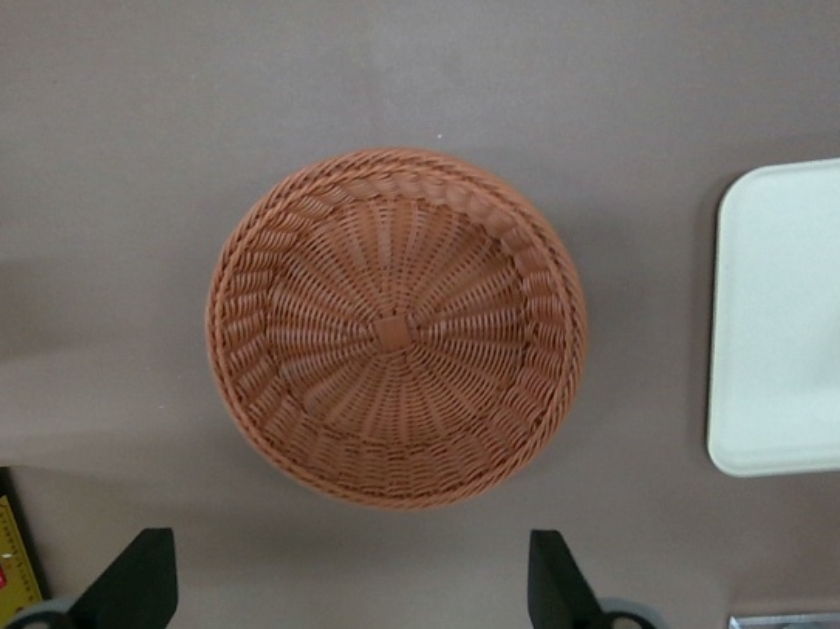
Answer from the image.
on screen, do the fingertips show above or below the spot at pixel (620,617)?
Above.
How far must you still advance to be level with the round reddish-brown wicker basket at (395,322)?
342 mm.
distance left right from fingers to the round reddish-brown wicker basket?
9 mm right.
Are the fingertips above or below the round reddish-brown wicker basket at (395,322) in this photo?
Below.
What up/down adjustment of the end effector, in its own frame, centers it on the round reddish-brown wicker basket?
16 mm up.
